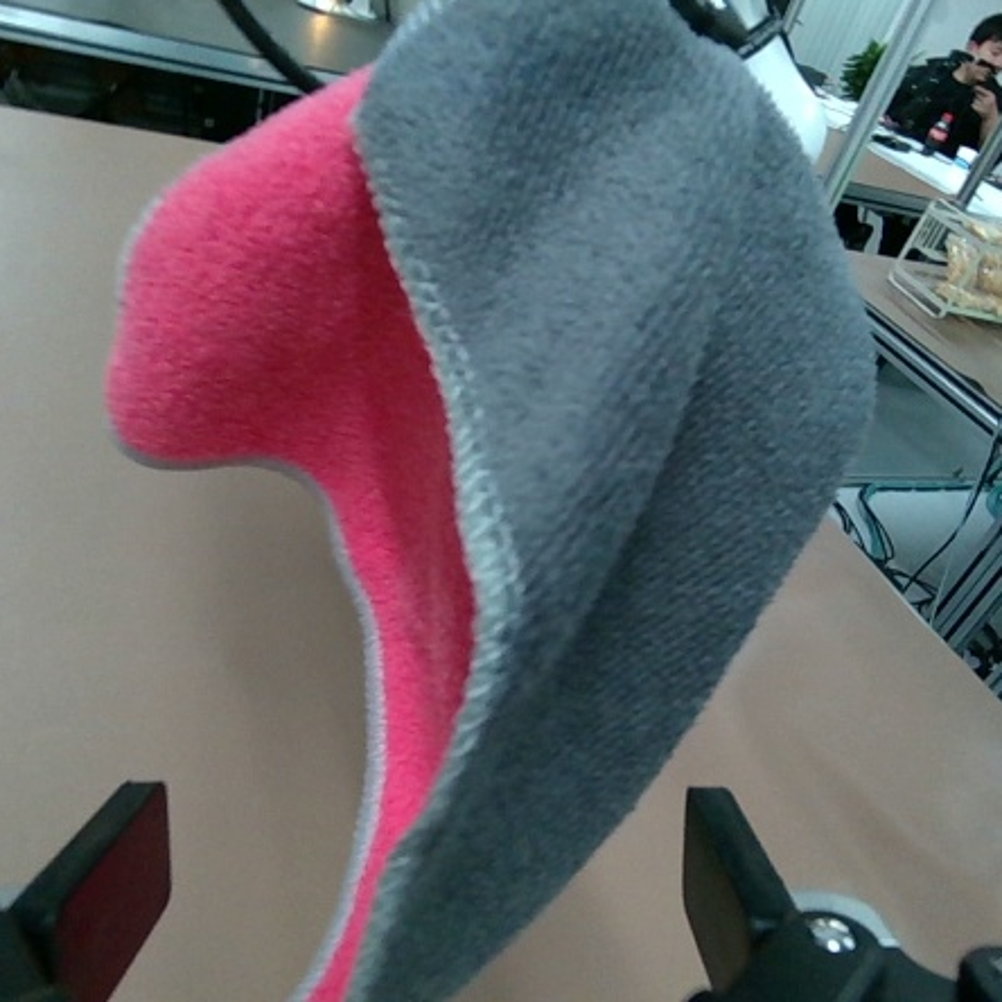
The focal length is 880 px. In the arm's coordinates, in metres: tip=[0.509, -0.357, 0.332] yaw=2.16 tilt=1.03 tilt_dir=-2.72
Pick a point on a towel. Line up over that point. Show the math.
Towel: at (592, 484)
Going straight down, the gripper lands at: (430, 800)
Gap right in the image: about 0.007 m
Gap up in the image: about 0.003 m
Image right, in the arm's axes = (cos(yaw), sin(yaw)) = (cos(2.16), sin(2.16)) = (-0.556, 0.831)
Image up, in the arm's axes = (-sin(yaw), cos(yaw)) = (-0.831, -0.556)
Move = gap right * image right + gap up * image up = 0.007 * (-0.556, 0.831) + 0.003 * (-0.831, -0.556) = (-0.006, 0.004) m
Goal = tip + move = (0.509, -0.357) + (-0.006, 0.004) = (0.503, -0.353) m
Distance to move = sqrt((-0.006)^2 + 0.004^2) = 0.007 m
Lined up already (within 0.02 m)? 0.007 < 0.02, so yes
